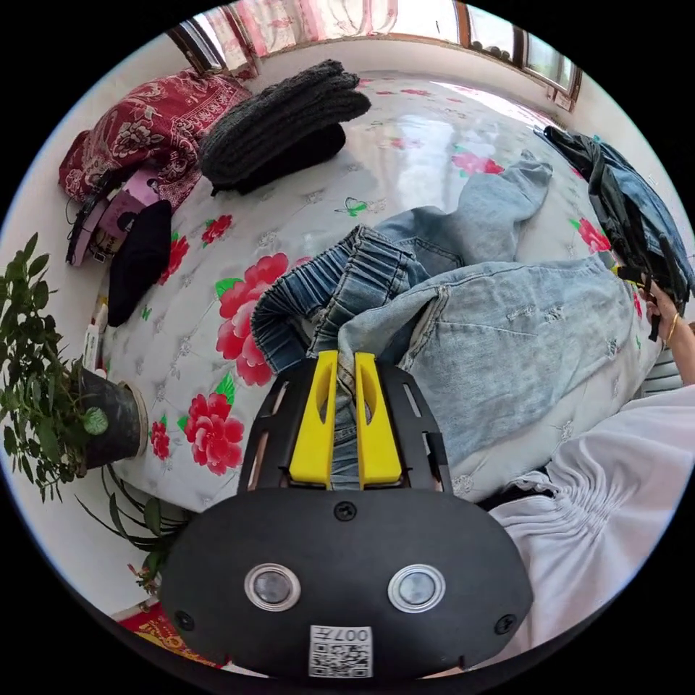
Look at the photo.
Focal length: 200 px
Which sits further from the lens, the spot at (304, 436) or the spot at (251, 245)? The spot at (251, 245) lies farther out.
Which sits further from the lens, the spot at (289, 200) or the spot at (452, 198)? The spot at (289, 200) lies farther out.
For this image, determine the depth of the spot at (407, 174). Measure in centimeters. About 30 cm from the camera.
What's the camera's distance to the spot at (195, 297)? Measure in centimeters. That's 31 cm.
